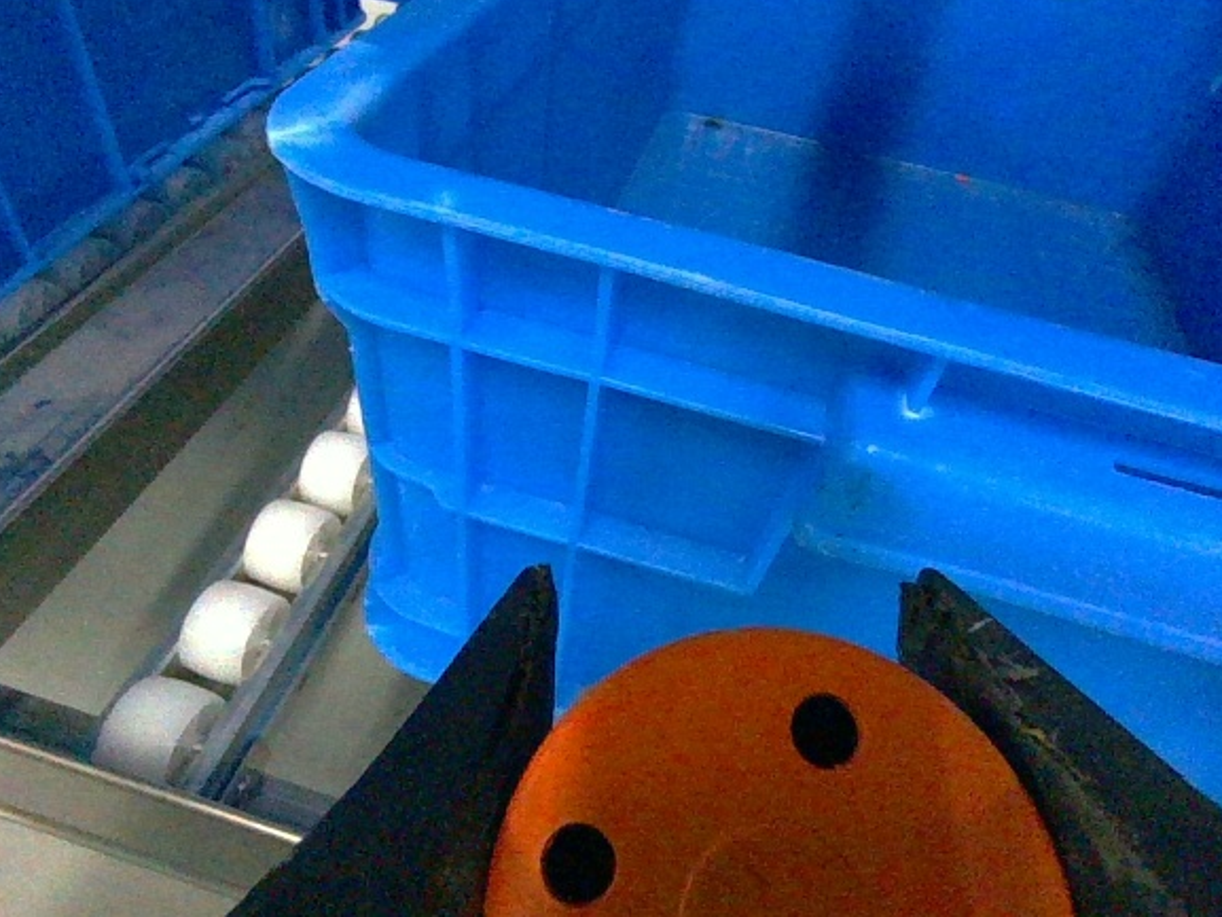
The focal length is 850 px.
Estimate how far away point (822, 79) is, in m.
0.498
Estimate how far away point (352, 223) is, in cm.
15.1
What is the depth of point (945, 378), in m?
0.133
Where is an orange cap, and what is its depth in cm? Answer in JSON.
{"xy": [778, 801], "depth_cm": 6.6}
